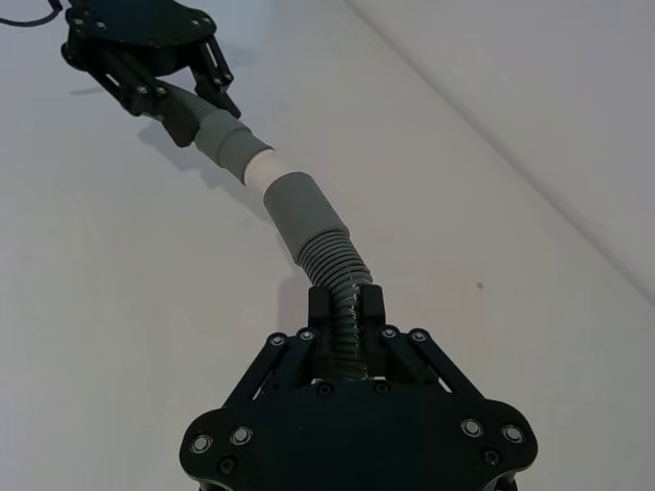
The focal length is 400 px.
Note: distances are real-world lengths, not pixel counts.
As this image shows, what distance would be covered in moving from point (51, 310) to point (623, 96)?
476 millimetres

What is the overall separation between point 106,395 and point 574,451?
1.018 ft

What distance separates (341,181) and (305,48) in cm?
22.3

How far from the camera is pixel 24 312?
26.2 cm

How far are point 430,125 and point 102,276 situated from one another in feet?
1.176

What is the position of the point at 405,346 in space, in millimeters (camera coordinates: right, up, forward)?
(28, -37, 148)

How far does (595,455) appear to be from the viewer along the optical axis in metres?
0.276

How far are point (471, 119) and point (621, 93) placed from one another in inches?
6.16

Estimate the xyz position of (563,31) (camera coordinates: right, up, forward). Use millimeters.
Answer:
(217, 199, 369)

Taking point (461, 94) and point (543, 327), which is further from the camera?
point (461, 94)

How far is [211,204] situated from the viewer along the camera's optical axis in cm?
33.3

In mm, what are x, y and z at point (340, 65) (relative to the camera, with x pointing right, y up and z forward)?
(13, 219, 489)

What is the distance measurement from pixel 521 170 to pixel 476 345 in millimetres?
227

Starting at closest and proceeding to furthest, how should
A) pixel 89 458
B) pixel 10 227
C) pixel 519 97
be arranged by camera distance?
pixel 89 458 → pixel 10 227 → pixel 519 97

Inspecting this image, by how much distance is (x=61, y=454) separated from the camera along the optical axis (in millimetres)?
220

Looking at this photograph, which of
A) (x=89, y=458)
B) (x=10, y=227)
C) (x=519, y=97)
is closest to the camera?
(x=89, y=458)

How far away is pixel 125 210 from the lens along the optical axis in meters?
0.317

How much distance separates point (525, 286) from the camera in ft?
1.145

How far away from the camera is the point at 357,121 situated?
1.425 ft

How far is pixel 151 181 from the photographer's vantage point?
1.105 feet

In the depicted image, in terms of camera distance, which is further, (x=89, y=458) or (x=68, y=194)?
(x=68, y=194)

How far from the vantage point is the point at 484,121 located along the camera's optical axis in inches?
18.80

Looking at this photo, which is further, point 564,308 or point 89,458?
point 564,308
